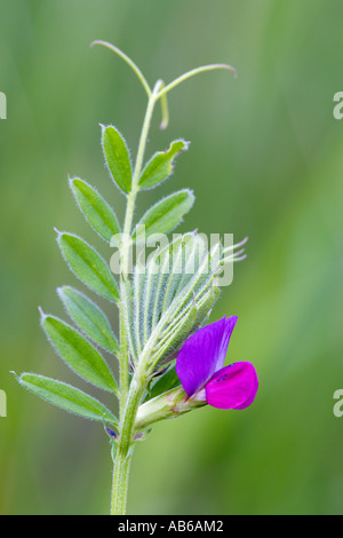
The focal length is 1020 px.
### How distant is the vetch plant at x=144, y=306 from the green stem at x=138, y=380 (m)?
0.016 meters

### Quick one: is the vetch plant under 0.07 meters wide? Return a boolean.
true

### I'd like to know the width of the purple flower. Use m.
0.014 meters

